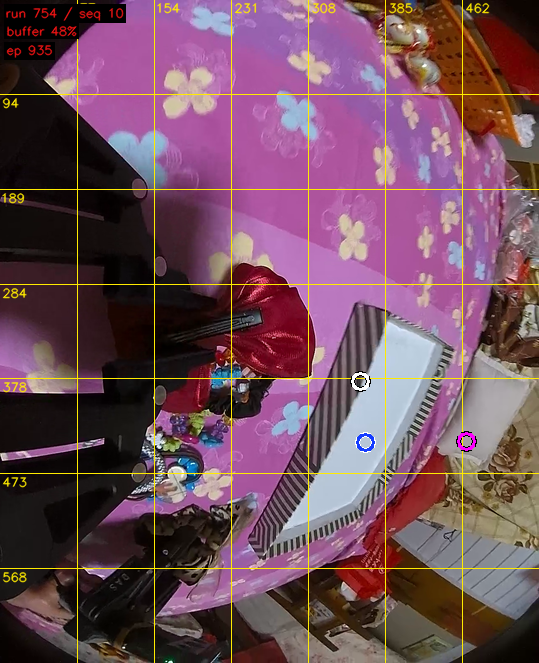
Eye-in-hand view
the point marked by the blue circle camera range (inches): 11.9
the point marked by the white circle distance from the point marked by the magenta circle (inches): 35.6
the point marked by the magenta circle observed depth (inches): 26.1
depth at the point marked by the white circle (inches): 7.3
